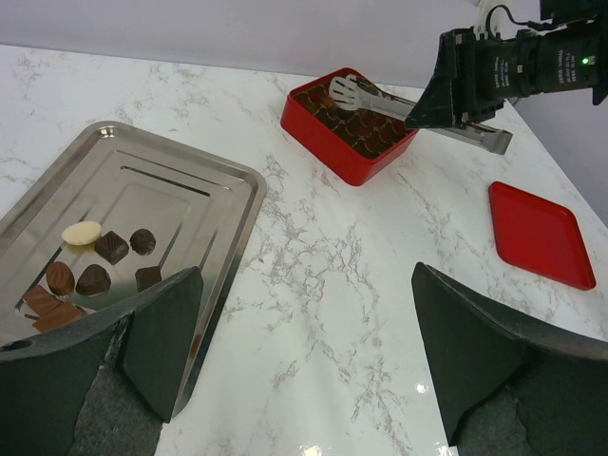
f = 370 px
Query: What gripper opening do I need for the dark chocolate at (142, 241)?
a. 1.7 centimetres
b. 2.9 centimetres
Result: b
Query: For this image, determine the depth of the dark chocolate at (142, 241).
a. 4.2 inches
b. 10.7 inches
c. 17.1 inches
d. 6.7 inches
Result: c
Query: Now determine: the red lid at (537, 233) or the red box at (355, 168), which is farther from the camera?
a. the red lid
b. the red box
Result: a
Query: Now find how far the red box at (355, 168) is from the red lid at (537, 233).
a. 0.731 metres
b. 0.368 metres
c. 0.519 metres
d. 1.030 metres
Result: b
